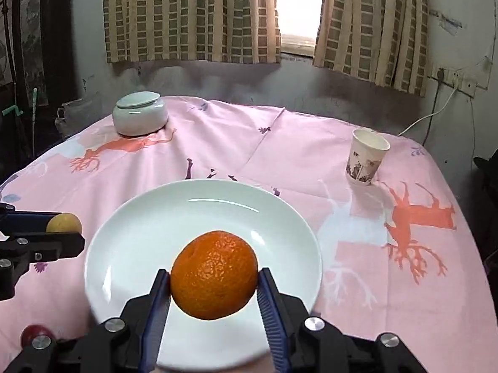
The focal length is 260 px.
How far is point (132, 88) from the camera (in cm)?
131.9
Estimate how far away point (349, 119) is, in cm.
98.4
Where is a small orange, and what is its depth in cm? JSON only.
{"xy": [215, 272], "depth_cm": 11.2}
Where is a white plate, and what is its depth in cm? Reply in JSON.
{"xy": [143, 238], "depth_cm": 31.9}
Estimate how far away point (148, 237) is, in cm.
31.9
